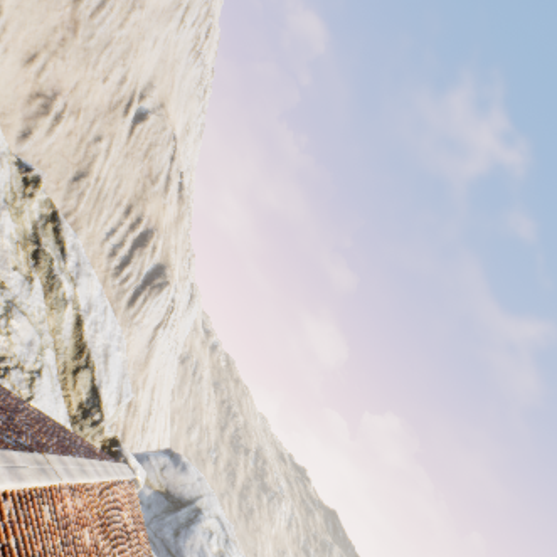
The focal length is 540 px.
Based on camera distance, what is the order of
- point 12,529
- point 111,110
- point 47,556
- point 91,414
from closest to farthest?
point 12,529 → point 47,556 → point 91,414 → point 111,110

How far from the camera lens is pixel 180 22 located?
6722cm

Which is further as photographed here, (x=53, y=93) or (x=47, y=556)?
(x=53, y=93)

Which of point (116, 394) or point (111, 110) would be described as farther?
point (111, 110)

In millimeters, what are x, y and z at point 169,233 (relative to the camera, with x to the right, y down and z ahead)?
(-10242, -3815, 56539)

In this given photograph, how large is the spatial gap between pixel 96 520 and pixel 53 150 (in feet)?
120

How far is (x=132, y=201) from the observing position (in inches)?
1999

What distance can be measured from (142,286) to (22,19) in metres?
19.4

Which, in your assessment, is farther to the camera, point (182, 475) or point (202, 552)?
point (182, 475)

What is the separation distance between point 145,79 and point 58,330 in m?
44.1

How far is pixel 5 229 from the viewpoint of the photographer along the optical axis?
17.4 metres

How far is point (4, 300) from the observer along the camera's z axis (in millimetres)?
16477

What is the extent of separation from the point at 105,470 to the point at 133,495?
329 centimetres

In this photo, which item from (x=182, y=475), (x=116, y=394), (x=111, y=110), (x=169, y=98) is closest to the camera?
(x=116, y=394)

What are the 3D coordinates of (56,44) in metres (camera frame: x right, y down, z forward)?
(-14.86, -15.57, 43.56)

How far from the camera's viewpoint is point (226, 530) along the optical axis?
88.4 ft

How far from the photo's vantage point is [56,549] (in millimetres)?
6202

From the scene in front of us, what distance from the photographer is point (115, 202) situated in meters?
47.9

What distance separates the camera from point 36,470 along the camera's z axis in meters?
6.44

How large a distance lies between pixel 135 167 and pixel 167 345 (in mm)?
16330

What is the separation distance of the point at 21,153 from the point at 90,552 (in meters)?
34.8

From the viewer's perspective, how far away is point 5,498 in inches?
210

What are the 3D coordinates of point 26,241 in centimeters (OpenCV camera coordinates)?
(-781, -91, 1901)
